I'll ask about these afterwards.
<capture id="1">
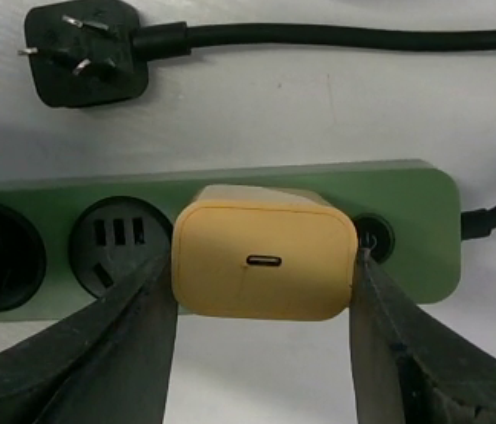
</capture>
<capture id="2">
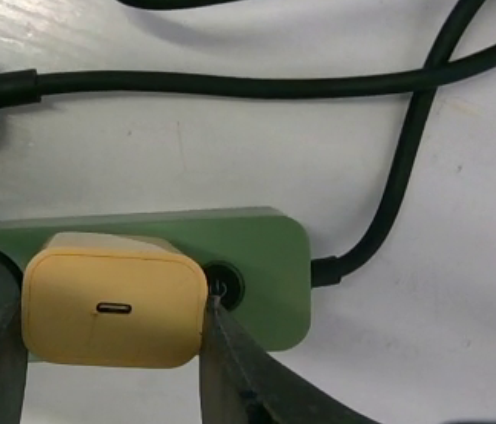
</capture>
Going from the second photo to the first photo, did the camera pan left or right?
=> Left.
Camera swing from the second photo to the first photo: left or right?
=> Left.
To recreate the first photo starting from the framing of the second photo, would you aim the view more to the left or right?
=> Left.
